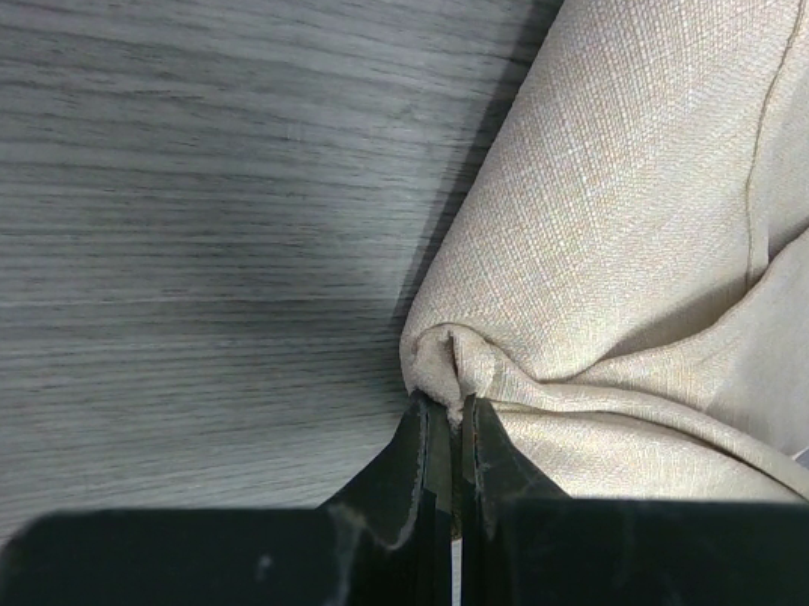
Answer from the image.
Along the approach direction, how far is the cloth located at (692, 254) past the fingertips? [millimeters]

39 millimeters

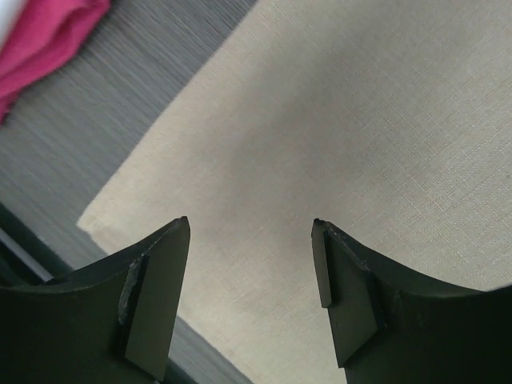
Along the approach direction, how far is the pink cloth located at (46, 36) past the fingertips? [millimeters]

99 millimeters

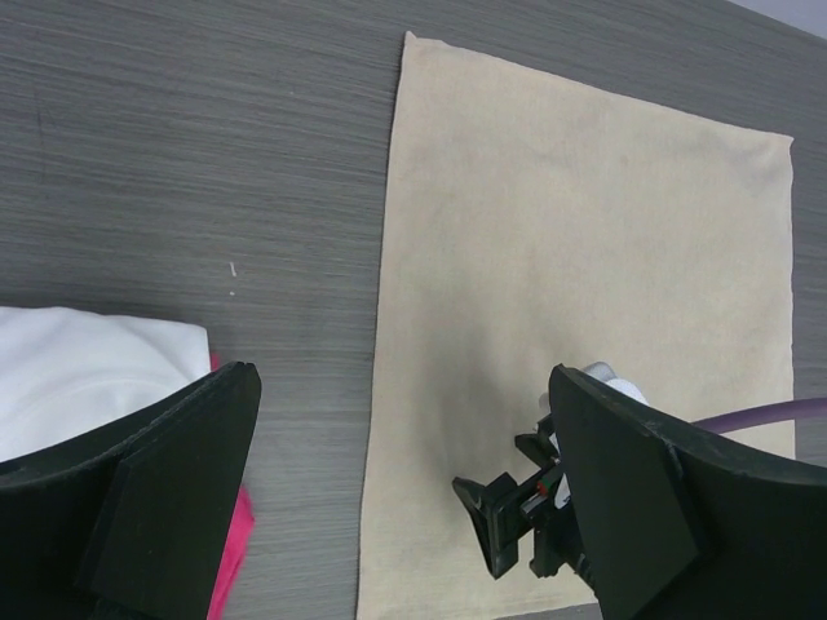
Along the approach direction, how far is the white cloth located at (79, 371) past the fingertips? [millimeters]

76 millimeters

